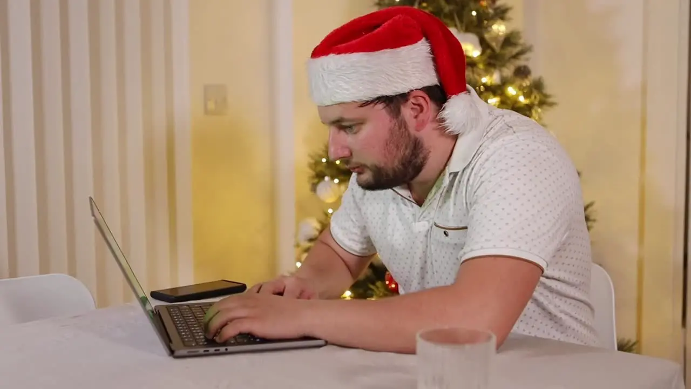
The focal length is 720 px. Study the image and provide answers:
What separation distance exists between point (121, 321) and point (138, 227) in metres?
1.44

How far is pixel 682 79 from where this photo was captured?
2.67 meters

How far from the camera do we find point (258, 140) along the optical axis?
303 centimetres

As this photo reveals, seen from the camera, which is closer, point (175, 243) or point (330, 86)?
point (330, 86)

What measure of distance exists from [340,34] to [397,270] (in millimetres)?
528

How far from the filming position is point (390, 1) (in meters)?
2.61

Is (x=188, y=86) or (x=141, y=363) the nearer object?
(x=141, y=363)

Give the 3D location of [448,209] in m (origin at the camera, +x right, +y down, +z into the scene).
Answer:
(0.20, 0.03, 1.42)

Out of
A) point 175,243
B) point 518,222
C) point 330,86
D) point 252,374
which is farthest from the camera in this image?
point 175,243

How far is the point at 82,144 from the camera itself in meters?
2.43

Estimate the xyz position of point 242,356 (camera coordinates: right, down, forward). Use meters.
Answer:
(-0.15, 0.23, 1.04)

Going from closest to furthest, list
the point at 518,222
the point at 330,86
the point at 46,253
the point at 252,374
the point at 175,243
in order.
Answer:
the point at 252,374 < the point at 518,222 < the point at 330,86 < the point at 46,253 < the point at 175,243

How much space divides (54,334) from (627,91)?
7.68 ft

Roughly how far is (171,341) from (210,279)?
1960 millimetres

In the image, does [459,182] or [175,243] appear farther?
[175,243]

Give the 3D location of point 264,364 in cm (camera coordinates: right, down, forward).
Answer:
(-11, 23, 100)

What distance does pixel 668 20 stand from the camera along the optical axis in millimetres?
2688

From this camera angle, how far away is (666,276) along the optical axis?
2756 millimetres

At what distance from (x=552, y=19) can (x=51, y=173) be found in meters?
2.05

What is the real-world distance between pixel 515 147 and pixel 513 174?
3.1 inches

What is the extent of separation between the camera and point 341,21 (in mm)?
3104

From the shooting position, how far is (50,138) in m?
2.34

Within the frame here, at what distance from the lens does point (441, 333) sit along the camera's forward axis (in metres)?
0.81
